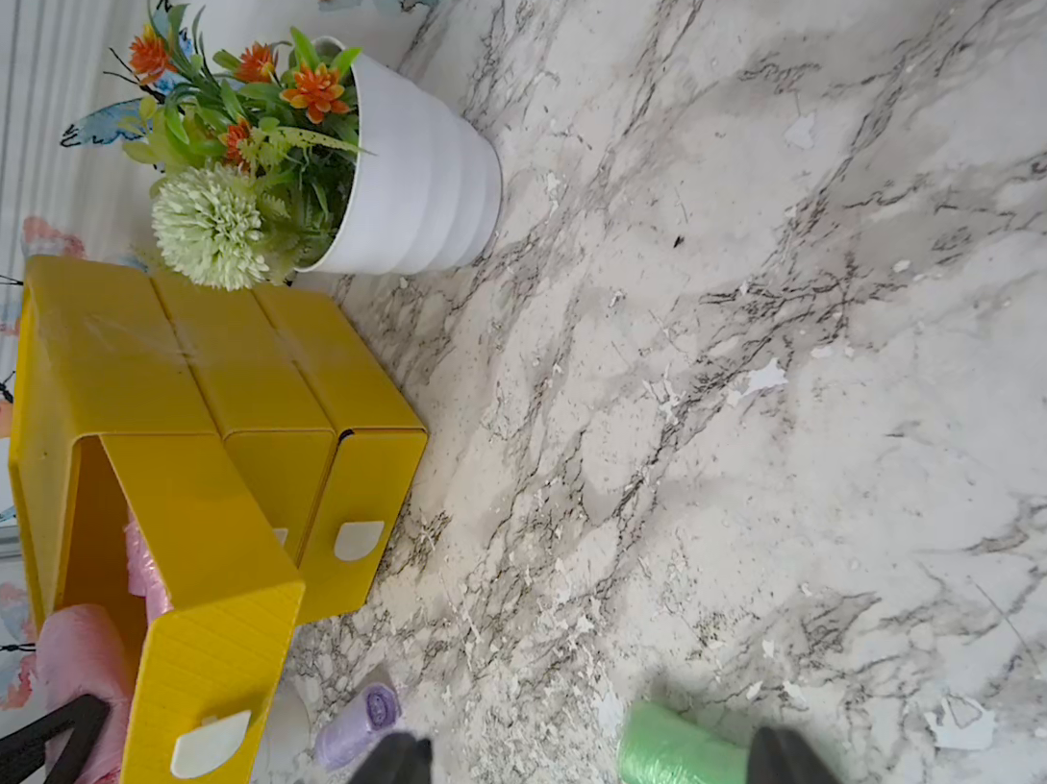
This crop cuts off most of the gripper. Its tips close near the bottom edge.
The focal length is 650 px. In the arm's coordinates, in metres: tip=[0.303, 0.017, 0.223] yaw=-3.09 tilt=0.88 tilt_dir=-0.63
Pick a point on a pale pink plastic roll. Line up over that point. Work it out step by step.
Pale pink plastic roll: pixel (82, 664)
Going straight down, the gripper lands at: (958, 565)
Offset right in the picture ≈ -0.391 m
Offset up in the picture ≈ -0.075 m
Picture right, in the arm's axes = (cos(yaw), sin(yaw)) = (cos(-3.09), sin(-3.09)) = (-0.999, -0.052)
Picture up, in the arm's axes = (-sin(yaw), cos(yaw)) = (0.052, -0.999)
Move = offset right × picture right + offset up × picture up = -0.391 × (-0.999, -0.052) + (-0.075) × (0.052, -0.999) = (0.387, 0.095) m
New position = tip + move = (0.303, 0.017) + (0.387, 0.095) = (0.690, 0.112) m
Distance to move = √(0.387² + 0.095²) = 0.398 m
Already lined up (within 0.02 m)? 0.398 ≥ 0.02, so no
